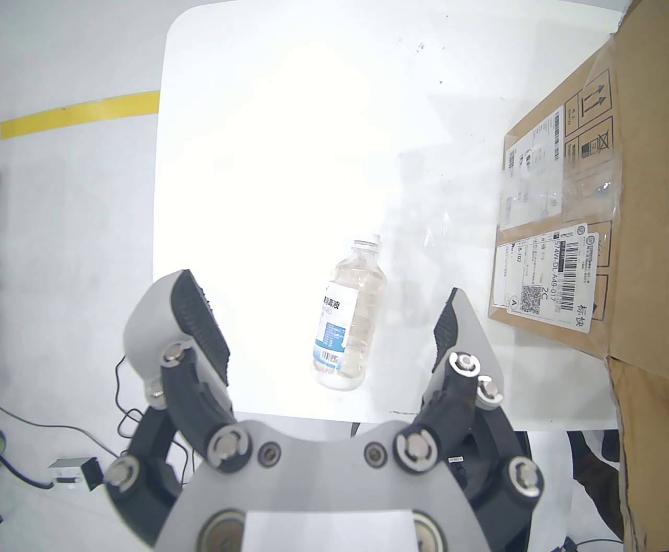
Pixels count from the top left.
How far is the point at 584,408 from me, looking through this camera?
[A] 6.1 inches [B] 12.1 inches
B
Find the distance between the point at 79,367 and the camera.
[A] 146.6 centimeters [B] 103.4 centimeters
B
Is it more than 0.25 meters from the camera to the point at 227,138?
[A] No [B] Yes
B
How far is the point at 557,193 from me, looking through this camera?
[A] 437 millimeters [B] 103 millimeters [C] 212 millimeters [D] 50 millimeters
C
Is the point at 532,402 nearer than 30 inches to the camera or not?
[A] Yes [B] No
A
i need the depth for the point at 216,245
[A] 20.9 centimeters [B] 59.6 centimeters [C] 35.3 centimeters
C
